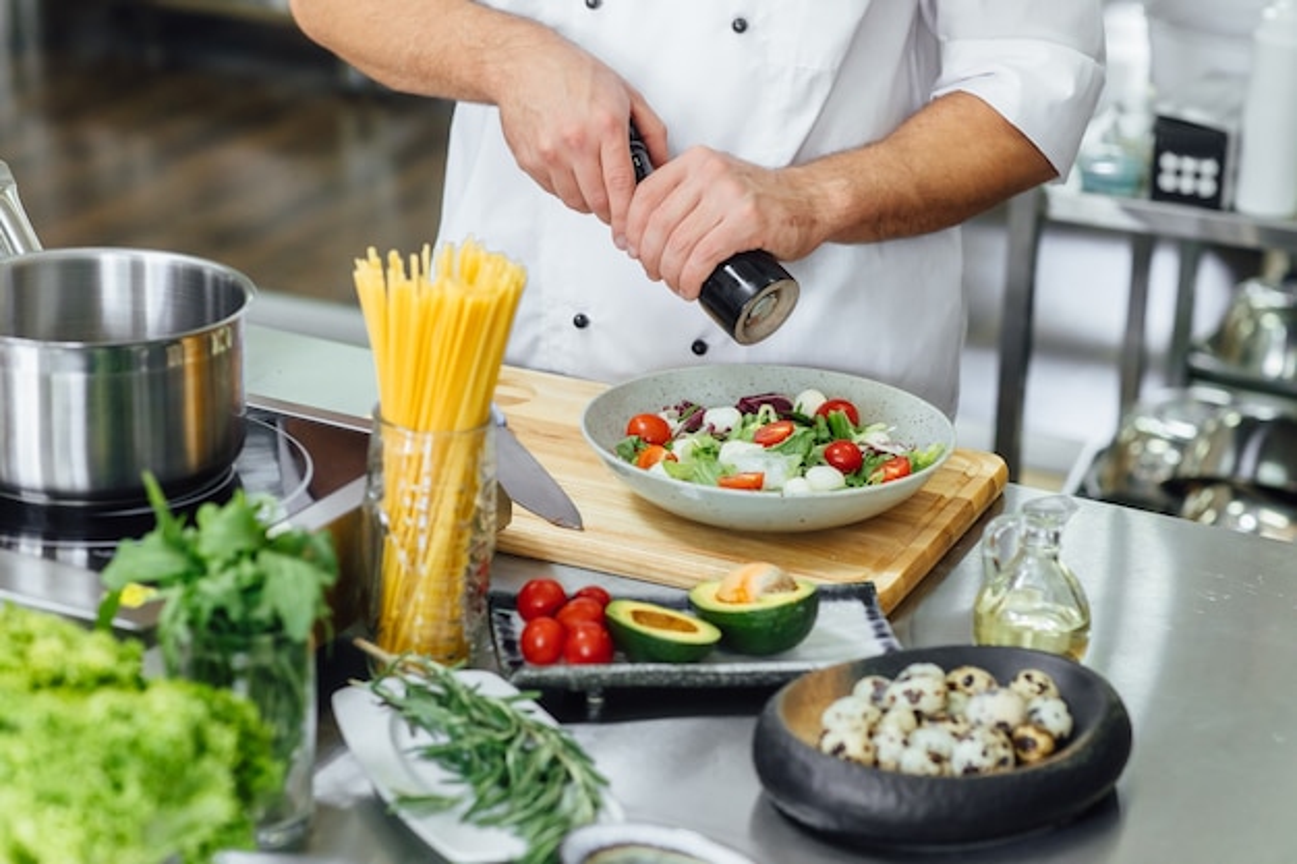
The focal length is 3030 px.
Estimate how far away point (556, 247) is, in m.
2.402
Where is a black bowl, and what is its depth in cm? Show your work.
Position in the image: (939, 796)
Endpoints: (757, 771), (1130, 751)
Span in pixels = sqrt((1130 - 757)**2 + (771 - 751)**2) = 374 px
Real span ~ 20.3 cm
Distance from the camera = focal length * real span / span in pixels = 3030 * 20.3 / 374 = 164.5 cm
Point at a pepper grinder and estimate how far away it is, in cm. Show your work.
Position in the image: (738, 280)
Endpoints: (630, 127), (775, 328)
Span in pixels = sqrt((775 - 630)**2 + (328 - 127)**2) = 248 px
Real span ~ 17.2 cm
Distance from the camera = focal length * real span / span in pixels = 3030 * 17.2 / 248 = 210.1 cm
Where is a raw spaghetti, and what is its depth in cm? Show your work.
Position in the image: (434, 436)
Endpoints: (425, 655), (446, 245)
Span in pixels = sqrt((446 - 425)**2 + (655 - 245)**2) = 411 px
Real span ~ 23.8 cm
Distance from the camera = focal length * real span / span in pixels = 3030 * 23.8 / 411 = 175.5 cm
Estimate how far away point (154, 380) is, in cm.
177.4
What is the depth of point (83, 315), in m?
1.923
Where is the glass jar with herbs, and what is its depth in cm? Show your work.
Position in the image: (241, 626)
Endpoints: (150, 477), (307, 829)
Span in pixels = sqrt((307 - 150)**2 + (829 - 477)**2) = 385 px
Real span ~ 20.0 cm
Distance from the camera = focal length * real span / span in pixels = 3030 * 20.0 / 385 = 157.4 cm
